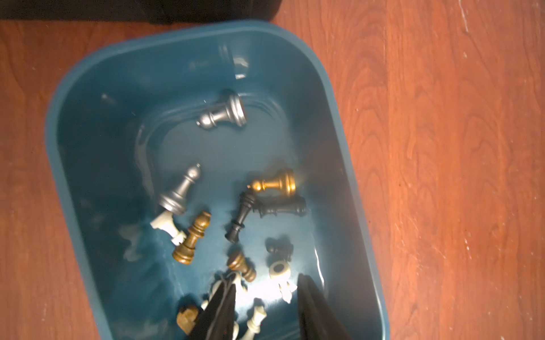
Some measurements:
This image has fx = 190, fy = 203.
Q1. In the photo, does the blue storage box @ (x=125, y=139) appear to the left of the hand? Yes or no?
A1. Yes.

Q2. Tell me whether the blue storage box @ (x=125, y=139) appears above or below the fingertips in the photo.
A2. Above.

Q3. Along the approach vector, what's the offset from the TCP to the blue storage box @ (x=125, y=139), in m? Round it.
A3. 0.08

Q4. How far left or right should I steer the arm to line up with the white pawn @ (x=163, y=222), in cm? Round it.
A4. left by 9

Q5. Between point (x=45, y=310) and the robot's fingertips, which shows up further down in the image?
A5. Point (x=45, y=310).

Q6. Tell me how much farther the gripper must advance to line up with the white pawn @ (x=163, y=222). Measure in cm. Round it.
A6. 6

